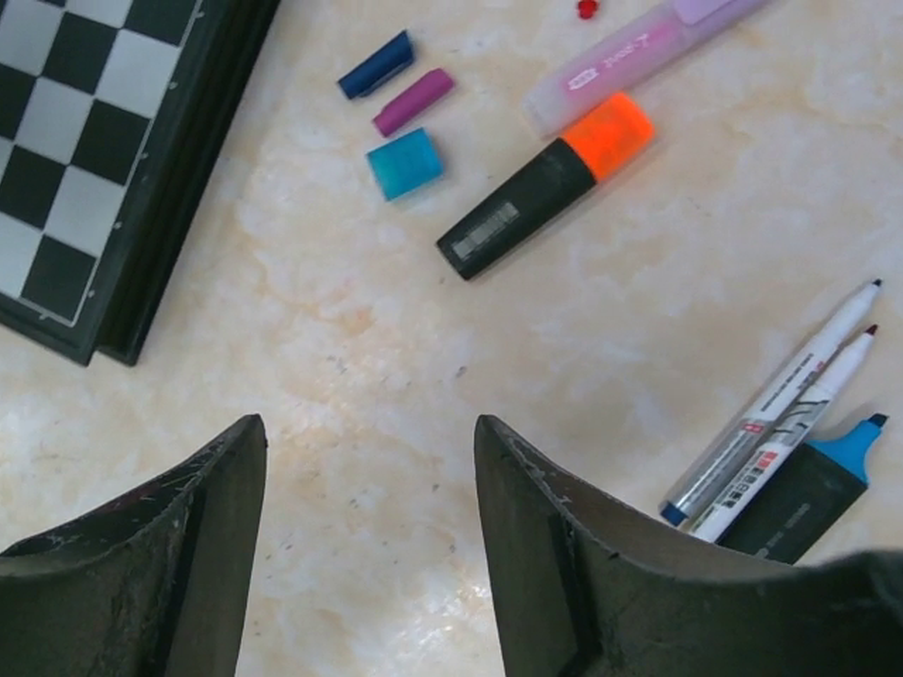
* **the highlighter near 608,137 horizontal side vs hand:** right
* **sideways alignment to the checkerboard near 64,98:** 156 millimeters to the left
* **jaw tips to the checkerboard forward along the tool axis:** 206 millimeters
